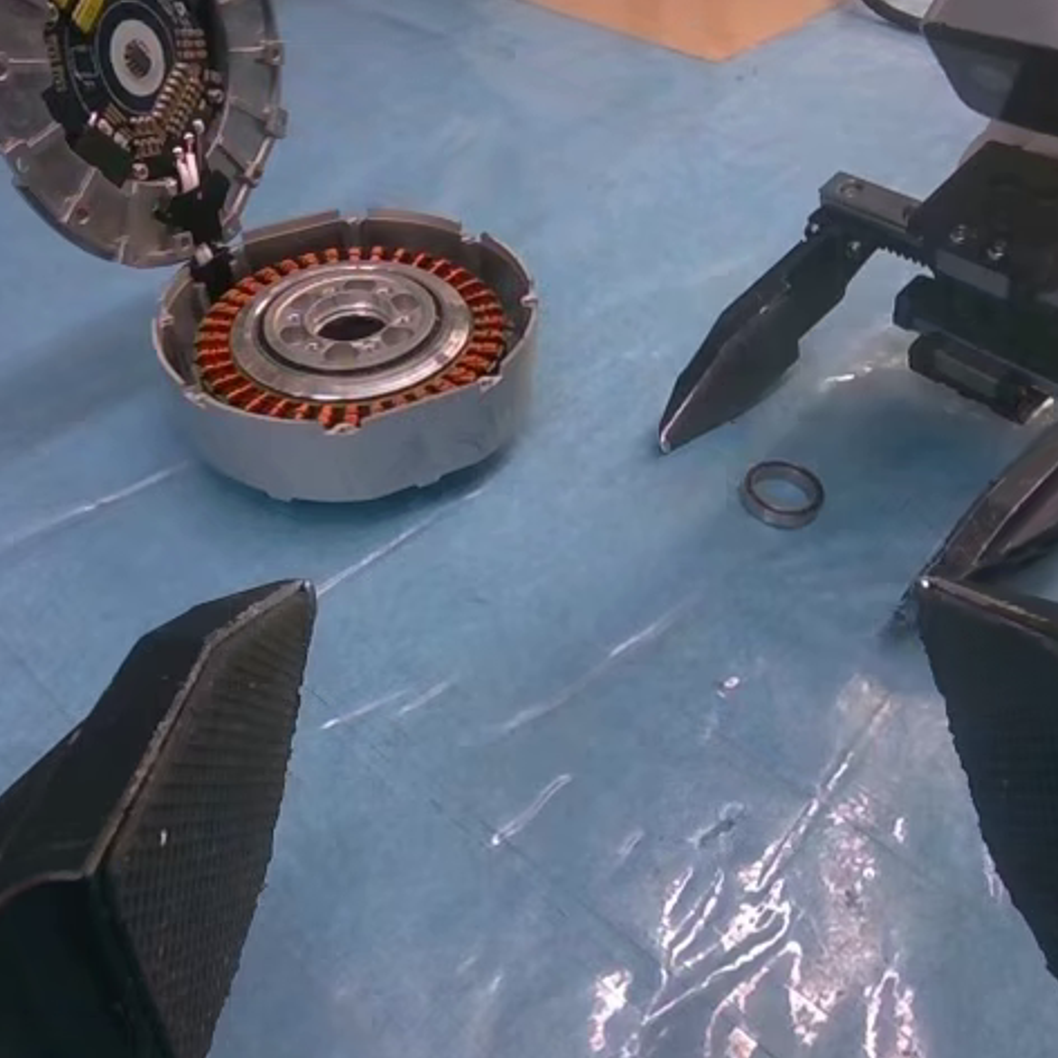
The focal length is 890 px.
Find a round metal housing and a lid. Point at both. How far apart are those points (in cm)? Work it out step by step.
Round metal housing: pixel (348, 332), depth ~ 22.3 cm
Lid: pixel (90, 81), depth ~ 19.5 cm
Gap across the image ~ 7.2 cm
Depth gap = 22.3 - 19.5 = 2.8 cm
Distance = sqrt(gap across the image**2 + depth gap**2) = sqrt(7.2**2 + 2.8**2) = 7.7 cm
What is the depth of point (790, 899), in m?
0.152
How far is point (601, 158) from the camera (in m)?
0.328
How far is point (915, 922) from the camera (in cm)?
14.8
